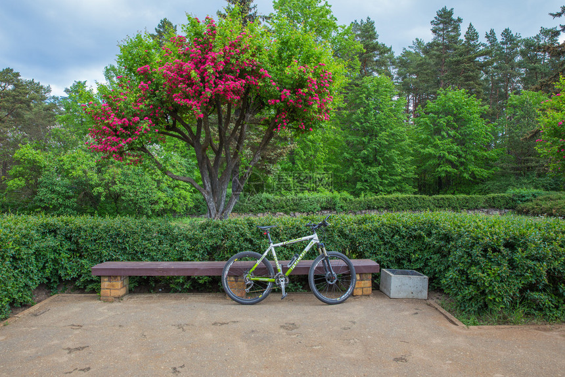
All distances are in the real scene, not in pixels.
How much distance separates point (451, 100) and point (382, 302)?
79.0 ft

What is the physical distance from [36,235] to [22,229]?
20 cm

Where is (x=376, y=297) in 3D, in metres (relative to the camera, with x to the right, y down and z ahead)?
(1.34, 1.56, 4.52)

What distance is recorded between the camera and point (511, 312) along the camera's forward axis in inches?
145

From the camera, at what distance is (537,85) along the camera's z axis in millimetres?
20156

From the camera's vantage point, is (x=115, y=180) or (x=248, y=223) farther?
(x=115, y=180)

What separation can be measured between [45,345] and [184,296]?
5.83 ft

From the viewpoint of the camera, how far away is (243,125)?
8.56 metres

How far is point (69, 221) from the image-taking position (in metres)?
4.84

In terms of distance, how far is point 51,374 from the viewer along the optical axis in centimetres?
250

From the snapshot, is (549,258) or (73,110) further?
(73,110)

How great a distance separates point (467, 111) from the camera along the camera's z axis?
2389cm

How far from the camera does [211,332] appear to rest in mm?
3293

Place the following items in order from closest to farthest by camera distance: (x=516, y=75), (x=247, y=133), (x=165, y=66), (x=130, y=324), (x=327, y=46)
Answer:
1. (x=130, y=324)
2. (x=165, y=66)
3. (x=327, y=46)
4. (x=247, y=133)
5. (x=516, y=75)

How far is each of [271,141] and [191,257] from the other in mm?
12977

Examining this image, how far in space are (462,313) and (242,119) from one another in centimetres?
659

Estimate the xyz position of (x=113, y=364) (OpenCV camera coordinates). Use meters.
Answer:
(-1.42, 1.48, 2.65)

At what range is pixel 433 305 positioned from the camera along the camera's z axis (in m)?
4.14

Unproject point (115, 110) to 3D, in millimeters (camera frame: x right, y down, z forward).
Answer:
(-3667, -1729, 6934)

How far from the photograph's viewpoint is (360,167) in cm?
2256

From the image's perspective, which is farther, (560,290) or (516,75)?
(516,75)

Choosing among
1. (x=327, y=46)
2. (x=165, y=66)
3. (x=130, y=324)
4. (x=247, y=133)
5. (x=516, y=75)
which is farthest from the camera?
(x=516, y=75)

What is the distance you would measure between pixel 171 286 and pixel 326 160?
1952 centimetres
